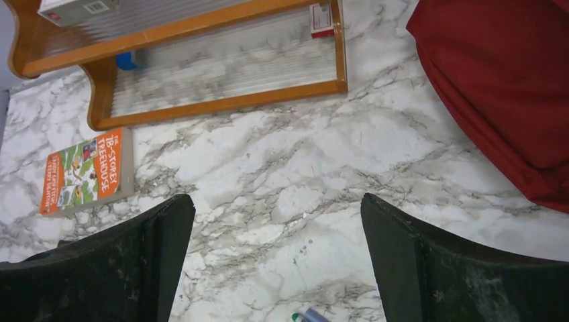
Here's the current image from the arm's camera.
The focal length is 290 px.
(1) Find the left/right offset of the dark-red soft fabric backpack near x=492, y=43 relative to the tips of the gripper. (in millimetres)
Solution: right: 217
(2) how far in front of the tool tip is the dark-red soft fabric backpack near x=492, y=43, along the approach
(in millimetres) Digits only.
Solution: 201
